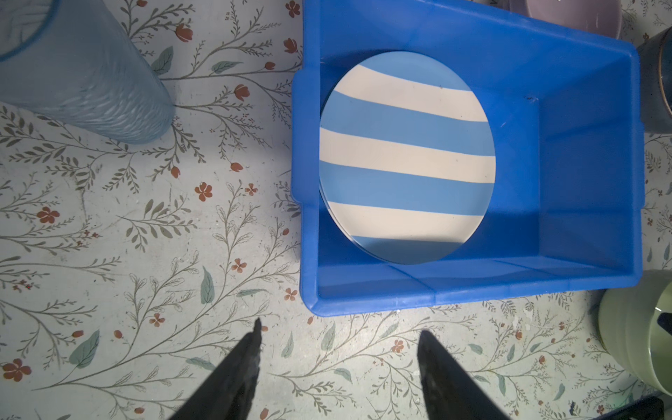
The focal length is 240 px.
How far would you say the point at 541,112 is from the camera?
13.48 inches

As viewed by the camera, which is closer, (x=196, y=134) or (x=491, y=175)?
(x=196, y=134)

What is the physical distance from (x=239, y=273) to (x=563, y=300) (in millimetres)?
460

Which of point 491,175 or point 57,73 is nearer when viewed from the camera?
point 57,73

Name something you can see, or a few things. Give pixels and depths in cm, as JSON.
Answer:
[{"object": "blue tumbler", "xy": [79, 72], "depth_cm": 12.3}, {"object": "blue-white striped plate", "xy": [407, 156], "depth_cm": 24.7}]

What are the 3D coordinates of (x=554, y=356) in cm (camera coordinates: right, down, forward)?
(32.3, 20.3, 34.8)

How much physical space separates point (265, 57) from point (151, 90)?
0.12 metres

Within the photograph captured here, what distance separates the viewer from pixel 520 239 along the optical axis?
1.085ft

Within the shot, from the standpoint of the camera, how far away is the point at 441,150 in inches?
10.06

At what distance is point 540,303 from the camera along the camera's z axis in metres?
0.34

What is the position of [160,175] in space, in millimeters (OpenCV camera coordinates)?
(-174, -32, 232)

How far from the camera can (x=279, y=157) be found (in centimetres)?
25.9

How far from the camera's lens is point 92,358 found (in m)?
0.22

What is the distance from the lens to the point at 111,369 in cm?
22.0

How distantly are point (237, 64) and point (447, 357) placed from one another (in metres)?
0.29

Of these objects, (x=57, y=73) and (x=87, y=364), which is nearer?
(x=57, y=73)

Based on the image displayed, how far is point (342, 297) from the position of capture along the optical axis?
175 millimetres

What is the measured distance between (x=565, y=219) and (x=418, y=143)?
232 mm
